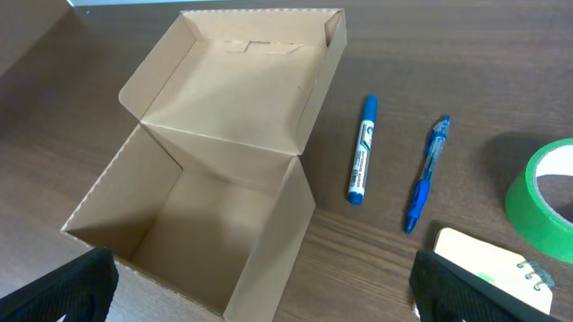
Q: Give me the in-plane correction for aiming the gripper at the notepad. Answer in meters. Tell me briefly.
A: Adjust 0.187 metres right and 0.118 metres down.
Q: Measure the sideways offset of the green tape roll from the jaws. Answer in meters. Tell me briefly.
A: 0.215 metres right, approximately.
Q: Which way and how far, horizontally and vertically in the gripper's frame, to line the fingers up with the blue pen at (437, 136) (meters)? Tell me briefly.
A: Shift 0.183 metres right and 0.053 metres down.
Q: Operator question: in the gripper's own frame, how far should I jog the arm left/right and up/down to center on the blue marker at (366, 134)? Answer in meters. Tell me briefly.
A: It's 0.113 metres right and 0.059 metres down.
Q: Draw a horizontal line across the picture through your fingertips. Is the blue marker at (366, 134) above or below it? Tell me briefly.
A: In the picture, the blue marker at (366, 134) is above the fingertips.
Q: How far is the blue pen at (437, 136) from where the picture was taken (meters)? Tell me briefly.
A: That's 0.329 metres.
